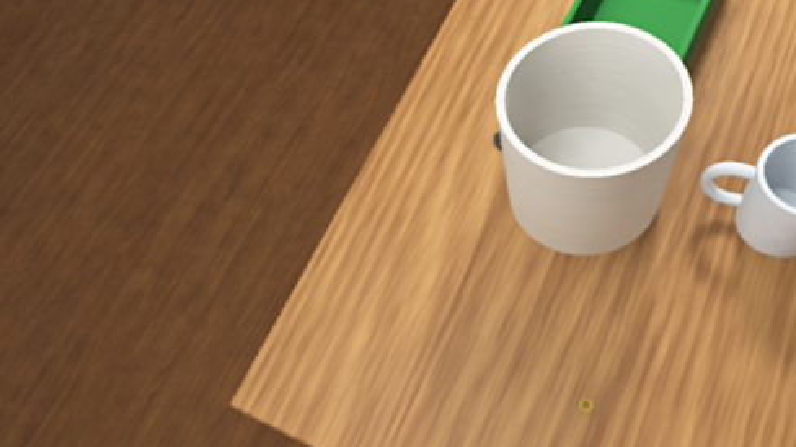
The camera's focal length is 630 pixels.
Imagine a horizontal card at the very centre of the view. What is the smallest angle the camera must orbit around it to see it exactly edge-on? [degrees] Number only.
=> 60
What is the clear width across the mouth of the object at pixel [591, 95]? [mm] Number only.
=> 129
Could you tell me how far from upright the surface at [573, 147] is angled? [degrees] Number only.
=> 90
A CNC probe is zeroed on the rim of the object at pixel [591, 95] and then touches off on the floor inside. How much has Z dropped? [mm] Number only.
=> 129
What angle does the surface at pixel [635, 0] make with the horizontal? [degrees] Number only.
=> 0
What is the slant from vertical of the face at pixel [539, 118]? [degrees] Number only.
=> 1
